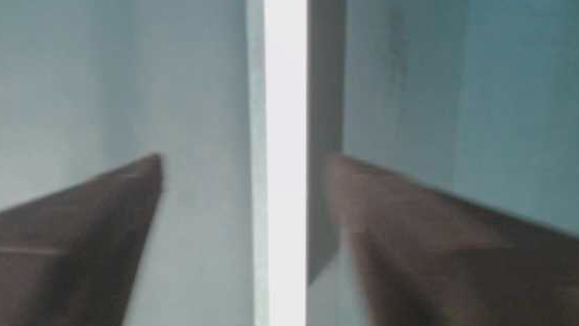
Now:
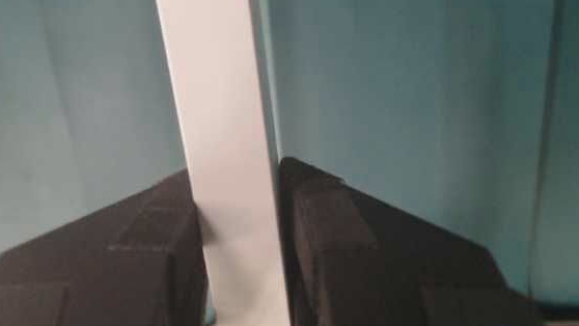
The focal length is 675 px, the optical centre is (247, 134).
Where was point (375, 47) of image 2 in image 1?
[422, 143]
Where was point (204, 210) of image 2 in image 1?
moved
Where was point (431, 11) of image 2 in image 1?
[510, 101]
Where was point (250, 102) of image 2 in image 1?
moved
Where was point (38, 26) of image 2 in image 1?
out of view
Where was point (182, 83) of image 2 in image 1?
moved
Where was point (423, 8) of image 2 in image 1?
[500, 95]
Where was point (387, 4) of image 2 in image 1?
[447, 84]
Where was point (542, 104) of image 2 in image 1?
out of view
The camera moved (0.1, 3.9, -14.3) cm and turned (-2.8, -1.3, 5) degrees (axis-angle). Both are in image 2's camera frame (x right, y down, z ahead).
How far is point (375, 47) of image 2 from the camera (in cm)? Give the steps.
In image 1: (422, 143)
Lens distortion: small
With the camera's turn undone = (422, 143) rotated by (2.8, 1.3, -5) degrees = (437, 94)
Disparity in x = 437 - 375 = 62 px
Pixels from centre = 437 - 247 = 190 px
Depth = (focal length * move right - pixels from centre * move ahead) / disparity = (675 * 0.1 - 190 * (-14.3)) / 62 = (67.5 - (-2717)) / 62 = 2784.5 / 62 = 44.9 cm
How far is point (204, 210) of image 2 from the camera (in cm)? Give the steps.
In image 1: it moved, so can't triangulate
Depth by eye ≈ 12.2 cm
